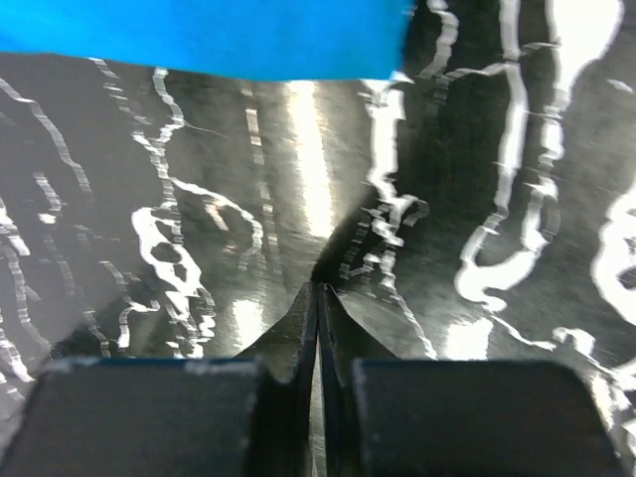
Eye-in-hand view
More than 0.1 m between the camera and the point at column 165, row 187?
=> Yep
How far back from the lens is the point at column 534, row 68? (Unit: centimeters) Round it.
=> 10 cm
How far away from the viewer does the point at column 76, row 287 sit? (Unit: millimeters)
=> 198 mm
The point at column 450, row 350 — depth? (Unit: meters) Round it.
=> 0.15 m
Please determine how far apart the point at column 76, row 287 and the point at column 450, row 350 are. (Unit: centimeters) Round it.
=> 18 cm
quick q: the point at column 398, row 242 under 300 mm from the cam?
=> Yep
